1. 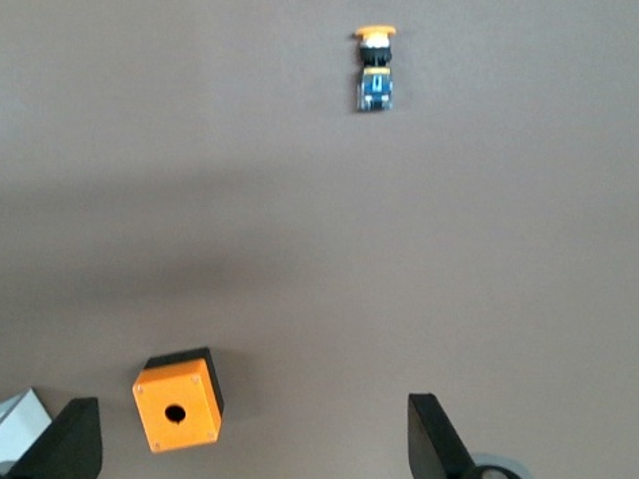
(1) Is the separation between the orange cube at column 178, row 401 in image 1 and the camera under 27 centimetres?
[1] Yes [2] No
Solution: 2
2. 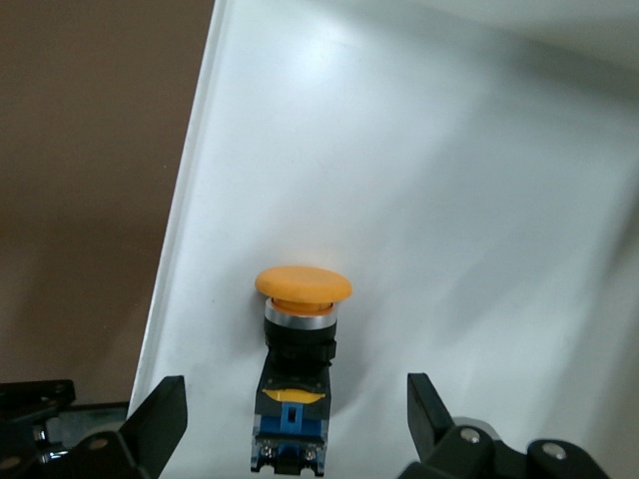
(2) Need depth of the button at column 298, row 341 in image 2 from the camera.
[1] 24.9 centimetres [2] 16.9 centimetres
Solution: 2
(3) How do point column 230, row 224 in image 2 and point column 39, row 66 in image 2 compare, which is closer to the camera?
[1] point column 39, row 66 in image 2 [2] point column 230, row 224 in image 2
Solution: 2
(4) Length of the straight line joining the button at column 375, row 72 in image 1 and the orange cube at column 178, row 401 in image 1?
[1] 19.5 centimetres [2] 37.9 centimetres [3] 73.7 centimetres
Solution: 2
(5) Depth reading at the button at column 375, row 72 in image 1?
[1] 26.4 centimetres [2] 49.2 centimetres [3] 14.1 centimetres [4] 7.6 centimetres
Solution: 2
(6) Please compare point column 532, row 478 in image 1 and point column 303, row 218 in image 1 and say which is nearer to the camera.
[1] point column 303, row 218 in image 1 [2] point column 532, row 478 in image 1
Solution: 1
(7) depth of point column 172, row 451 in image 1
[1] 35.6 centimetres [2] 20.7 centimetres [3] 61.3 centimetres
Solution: 3
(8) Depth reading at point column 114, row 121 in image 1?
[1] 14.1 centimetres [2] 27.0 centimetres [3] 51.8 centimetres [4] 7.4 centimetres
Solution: 3
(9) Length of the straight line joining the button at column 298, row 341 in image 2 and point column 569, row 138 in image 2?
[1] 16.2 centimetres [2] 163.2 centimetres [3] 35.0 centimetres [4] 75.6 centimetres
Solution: 1
